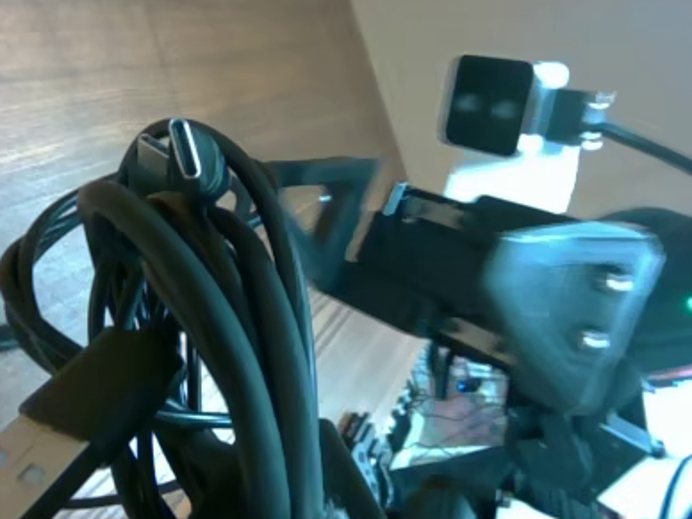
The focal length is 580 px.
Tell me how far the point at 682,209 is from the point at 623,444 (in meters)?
0.59

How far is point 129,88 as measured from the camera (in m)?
0.42

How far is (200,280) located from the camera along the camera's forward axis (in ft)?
0.28

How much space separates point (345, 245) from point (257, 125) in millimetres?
326

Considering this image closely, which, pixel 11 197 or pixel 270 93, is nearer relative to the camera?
pixel 11 197

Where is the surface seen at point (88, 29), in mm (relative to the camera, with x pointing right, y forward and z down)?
(-183, 389, -163)

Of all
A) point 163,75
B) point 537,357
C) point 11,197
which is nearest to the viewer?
point 537,357

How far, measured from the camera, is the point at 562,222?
0.23m

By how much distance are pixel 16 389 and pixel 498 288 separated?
0.875 feet

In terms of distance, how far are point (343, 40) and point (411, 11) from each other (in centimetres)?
12.2

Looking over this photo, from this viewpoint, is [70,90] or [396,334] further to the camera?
[396,334]

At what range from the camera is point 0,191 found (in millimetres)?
313

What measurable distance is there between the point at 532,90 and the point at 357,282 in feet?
0.37

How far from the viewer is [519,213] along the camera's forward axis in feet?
0.80

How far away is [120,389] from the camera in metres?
0.10

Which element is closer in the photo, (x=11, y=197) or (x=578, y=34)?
(x=11, y=197)

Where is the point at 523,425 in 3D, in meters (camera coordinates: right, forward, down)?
(0.095, 0.325, 0.090)

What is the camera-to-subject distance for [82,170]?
1.202ft

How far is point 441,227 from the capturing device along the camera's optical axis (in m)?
0.27

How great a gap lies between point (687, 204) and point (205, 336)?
0.86m

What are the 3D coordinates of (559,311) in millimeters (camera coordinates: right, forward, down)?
(69, 196, 17)

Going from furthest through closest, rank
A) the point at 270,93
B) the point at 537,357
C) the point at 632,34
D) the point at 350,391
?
1. the point at 632,34
2. the point at 350,391
3. the point at 270,93
4. the point at 537,357

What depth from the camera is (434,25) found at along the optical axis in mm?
832
